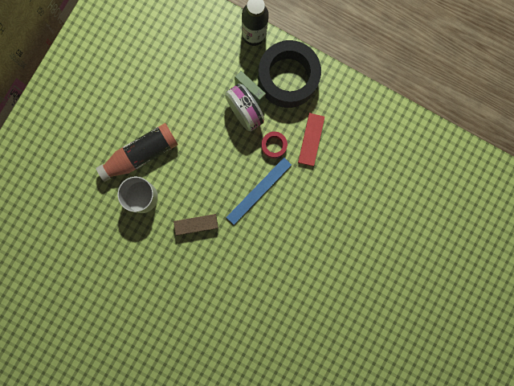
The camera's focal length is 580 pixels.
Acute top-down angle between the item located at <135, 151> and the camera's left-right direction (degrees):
31
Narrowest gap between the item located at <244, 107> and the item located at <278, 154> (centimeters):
2.1
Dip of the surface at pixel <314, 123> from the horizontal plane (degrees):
0
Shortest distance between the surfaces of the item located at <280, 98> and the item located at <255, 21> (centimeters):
2.7
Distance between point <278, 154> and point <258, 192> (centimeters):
8.0
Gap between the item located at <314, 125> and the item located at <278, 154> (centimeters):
2.7
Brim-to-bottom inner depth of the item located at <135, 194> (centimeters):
6.2
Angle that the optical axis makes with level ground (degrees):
85
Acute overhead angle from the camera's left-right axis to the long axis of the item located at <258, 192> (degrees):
46
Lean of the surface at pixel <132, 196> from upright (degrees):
90
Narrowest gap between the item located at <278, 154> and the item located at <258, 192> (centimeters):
0.5
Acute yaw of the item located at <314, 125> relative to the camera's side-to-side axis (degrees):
77
